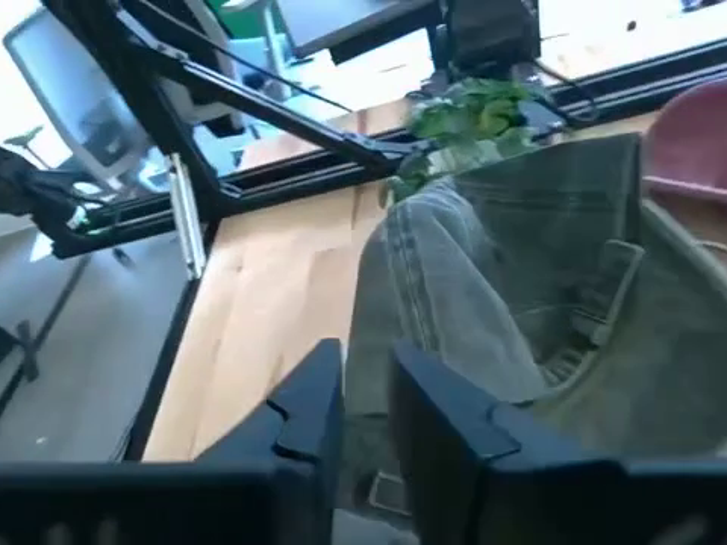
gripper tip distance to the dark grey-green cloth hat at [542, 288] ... 8.1 in
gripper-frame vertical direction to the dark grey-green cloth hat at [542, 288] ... down
